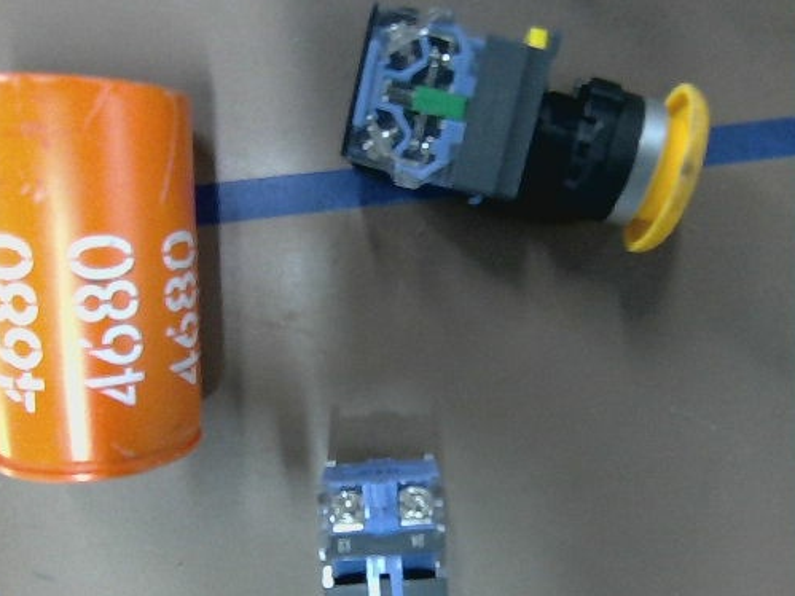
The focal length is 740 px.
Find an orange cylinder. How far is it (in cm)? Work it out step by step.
Position in the image: (75, 184)
Opposite edges: (69, 75), (90, 478)
Apparent size = sqrt((90 - 69)^2 + (478 - 75)^2) = 404 px
Real size: about 7.9 cm
Distance from the camera = focal length * real size / apparent size = 740 * 7.9 / 404 = 14.5 cm
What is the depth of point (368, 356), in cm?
19.6
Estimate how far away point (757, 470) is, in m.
0.212
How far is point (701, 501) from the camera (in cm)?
21.3
